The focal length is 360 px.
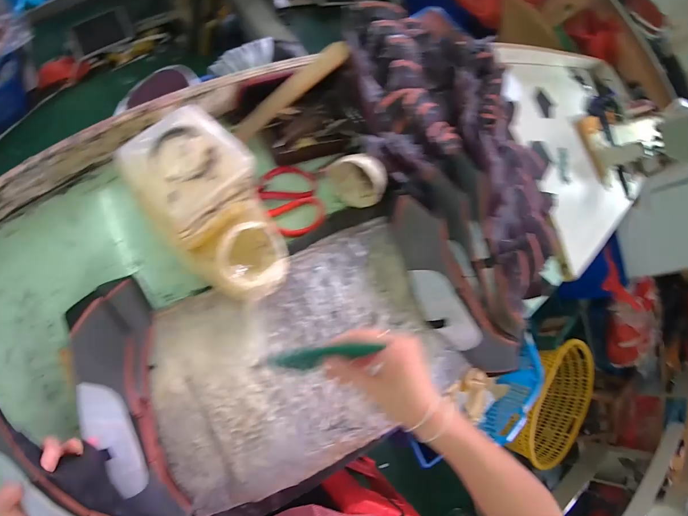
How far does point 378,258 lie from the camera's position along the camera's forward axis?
0.482m

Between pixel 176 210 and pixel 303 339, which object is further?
pixel 303 339

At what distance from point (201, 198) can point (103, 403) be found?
0.780 feet

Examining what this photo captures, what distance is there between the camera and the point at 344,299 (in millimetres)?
450

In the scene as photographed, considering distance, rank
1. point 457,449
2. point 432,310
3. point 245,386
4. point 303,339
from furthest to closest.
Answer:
1. point 432,310
2. point 303,339
3. point 245,386
4. point 457,449

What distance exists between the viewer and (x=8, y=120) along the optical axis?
0.805 m

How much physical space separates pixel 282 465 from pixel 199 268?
0.264 m

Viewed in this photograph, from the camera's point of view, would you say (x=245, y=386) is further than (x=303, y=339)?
No

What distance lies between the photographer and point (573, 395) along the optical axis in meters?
1.477

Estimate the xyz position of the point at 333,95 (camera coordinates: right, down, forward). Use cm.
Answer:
(-0.8, -25.2, 51.1)

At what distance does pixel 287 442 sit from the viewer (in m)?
0.388

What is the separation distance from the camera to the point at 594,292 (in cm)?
183.2

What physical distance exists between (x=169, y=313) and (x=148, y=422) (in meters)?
0.126

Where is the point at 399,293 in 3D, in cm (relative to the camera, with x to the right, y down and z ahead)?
(7.7, 4.7, 48.2)

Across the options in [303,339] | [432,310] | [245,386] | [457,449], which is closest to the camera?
[457,449]

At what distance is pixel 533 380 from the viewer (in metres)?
0.810

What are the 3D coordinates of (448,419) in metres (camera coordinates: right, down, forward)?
(0.106, 0.149, 0.304)

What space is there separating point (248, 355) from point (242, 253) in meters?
0.118

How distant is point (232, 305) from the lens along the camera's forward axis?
388 millimetres

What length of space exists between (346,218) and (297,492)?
378 mm

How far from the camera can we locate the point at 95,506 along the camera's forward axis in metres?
0.192

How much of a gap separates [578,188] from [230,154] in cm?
91.9
